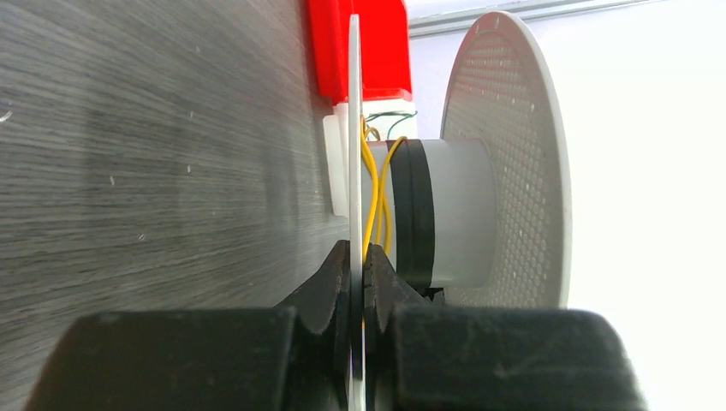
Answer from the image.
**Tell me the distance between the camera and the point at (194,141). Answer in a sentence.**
That's 183 millimeters.

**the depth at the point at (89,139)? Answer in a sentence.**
The camera is 129 millimeters from the point at (89,139).

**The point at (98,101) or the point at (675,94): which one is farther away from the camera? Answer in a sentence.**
The farther one is the point at (675,94).

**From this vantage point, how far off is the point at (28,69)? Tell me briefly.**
Looks like 111 millimeters.

